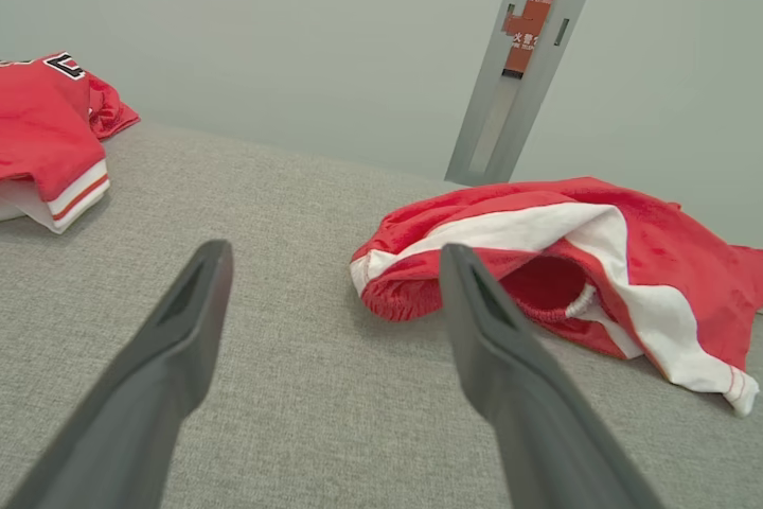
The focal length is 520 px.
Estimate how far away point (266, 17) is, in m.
0.693
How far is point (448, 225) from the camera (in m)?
0.262
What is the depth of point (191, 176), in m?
0.391
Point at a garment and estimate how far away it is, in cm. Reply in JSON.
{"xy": [614, 269], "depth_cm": 26.7}
